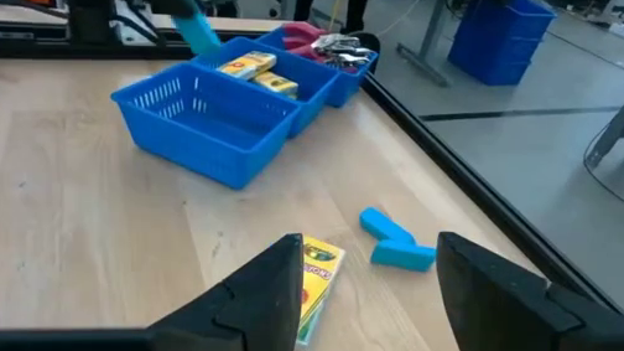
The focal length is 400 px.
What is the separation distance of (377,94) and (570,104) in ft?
10.624

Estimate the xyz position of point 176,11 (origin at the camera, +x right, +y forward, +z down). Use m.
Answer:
(-0.104, 0.310, -0.125)

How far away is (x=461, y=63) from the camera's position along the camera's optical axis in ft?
10.790

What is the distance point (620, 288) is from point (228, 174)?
74.08 inches

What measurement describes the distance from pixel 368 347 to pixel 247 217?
0.155m

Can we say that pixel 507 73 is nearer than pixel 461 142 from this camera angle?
No

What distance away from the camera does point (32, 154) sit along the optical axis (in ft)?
1.262

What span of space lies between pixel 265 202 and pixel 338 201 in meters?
0.074

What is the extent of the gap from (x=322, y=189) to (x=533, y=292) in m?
0.350

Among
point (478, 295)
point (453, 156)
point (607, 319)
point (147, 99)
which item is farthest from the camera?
point (453, 156)

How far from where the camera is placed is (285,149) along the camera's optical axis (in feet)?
1.516

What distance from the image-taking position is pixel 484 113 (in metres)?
2.719

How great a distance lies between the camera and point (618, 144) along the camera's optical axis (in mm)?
2680

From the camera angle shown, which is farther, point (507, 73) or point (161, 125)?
point (507, 73)

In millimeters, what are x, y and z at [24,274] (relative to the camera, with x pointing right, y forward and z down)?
(-202, 287, 70)

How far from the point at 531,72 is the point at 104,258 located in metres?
4.088

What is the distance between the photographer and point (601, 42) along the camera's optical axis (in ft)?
15.301

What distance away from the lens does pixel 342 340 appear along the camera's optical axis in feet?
0.933

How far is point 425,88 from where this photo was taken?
9.431ft

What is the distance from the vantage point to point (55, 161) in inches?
15.05

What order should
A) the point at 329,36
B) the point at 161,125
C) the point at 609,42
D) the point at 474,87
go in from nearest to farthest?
1. the point at 161,125
2. the point at 329,36
3. the point at 474,87
4. the point at 609,42

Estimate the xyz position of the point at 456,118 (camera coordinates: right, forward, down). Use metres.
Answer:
(0.946, 2.570, -0.374)

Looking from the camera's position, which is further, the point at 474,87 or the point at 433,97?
the point at 474,87
